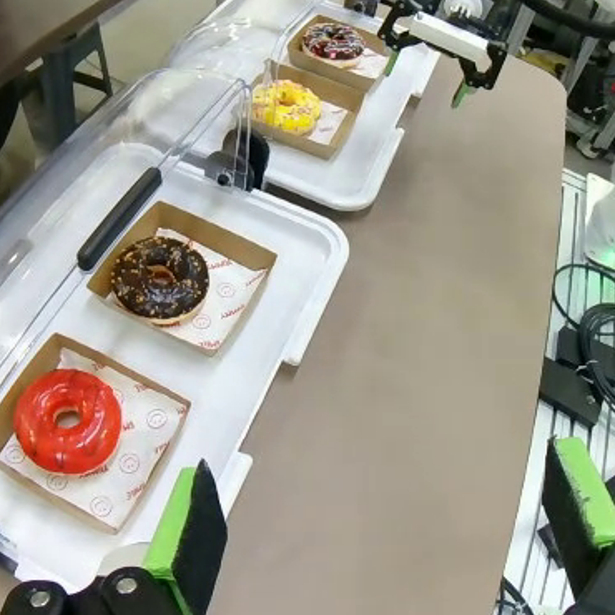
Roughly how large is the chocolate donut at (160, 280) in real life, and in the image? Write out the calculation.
Physical size ≈ 9.3 cm
Edge pixels: (118, 257), (203, 300)
Apparent size = √((203 − 118)² + (300 − 257)²) = 95 px
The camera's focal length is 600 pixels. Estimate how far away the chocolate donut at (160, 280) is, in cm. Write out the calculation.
Depth = focal length × physical size / apparent size = 600 × 9.3 / 95 = 58.7 cm
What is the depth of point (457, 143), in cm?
82.5
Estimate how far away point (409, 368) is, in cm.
59.5
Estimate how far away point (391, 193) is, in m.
0.73
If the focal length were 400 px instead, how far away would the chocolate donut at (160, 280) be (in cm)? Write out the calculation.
Depth = focal length × physical size / apparent size = 400 × 9.3 / 95 = 39.2 cm
